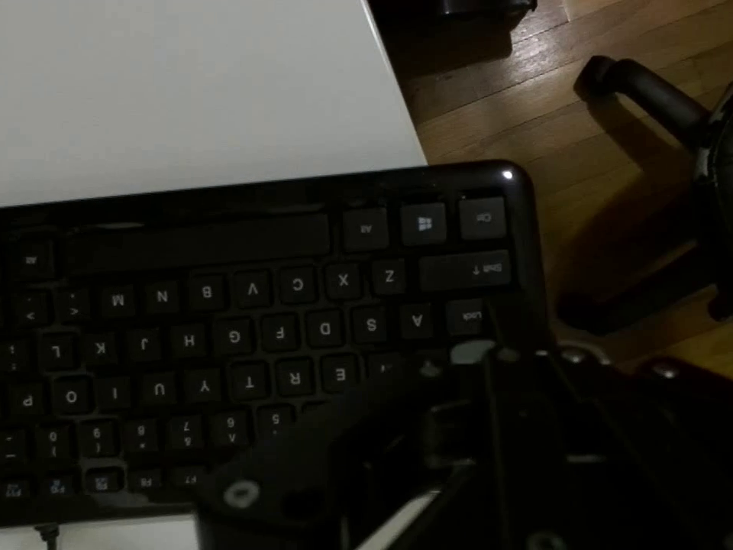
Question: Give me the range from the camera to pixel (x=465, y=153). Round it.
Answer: ~0.97 meters

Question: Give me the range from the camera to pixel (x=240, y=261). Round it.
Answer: ~0.24 meters

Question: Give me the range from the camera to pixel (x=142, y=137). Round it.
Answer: ~0.25 meters

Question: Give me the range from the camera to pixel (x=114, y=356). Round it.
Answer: ~0.24 meters

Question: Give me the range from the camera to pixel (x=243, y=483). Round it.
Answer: ~0.09 meters

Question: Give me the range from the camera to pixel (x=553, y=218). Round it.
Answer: ~0.96 meters

